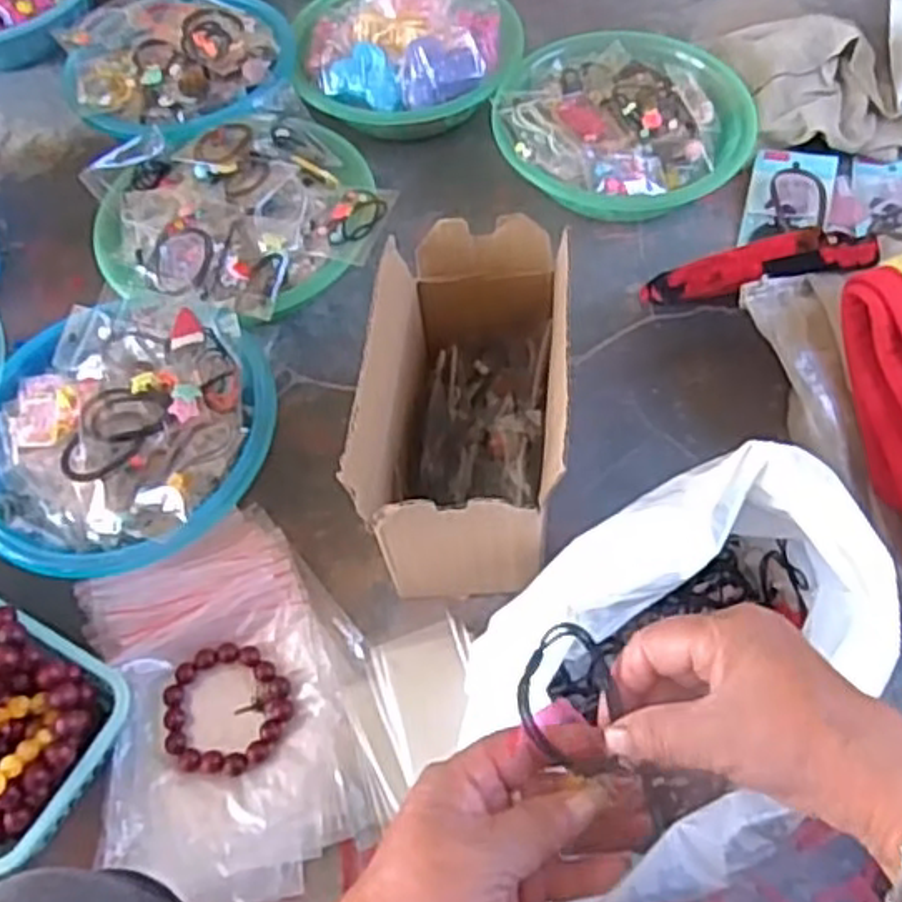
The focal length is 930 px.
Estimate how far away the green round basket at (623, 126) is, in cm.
90.4
